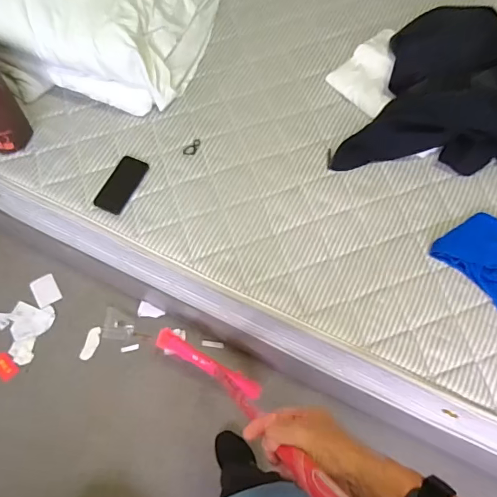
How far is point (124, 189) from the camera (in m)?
1.11
